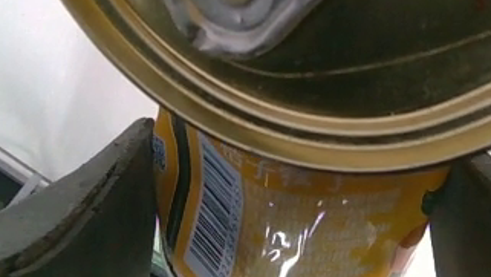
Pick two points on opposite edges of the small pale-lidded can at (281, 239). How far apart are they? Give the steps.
Actual size ≈ 5.2 cm
Opposite edges: (159, 214), (408, 265)
Size in pixels = √((408 - 159)² + (265 - 214)²) = 254 px
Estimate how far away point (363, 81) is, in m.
0.062
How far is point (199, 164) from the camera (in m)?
0.109
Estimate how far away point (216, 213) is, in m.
0.112
